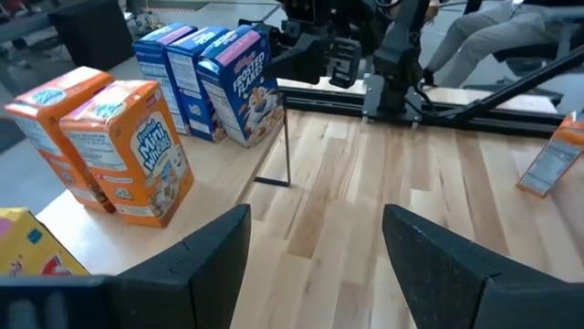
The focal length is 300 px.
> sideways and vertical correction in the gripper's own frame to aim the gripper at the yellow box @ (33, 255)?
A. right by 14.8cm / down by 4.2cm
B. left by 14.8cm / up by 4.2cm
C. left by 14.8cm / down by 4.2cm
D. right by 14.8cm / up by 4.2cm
C.
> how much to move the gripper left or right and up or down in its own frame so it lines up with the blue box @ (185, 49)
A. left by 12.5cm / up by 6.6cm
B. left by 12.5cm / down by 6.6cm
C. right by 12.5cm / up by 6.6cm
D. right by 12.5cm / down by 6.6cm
A.
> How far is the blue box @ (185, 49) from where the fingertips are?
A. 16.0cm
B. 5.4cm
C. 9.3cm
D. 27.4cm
D.
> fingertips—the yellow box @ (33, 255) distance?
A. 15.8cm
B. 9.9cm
A.
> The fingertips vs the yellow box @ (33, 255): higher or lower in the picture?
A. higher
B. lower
A.
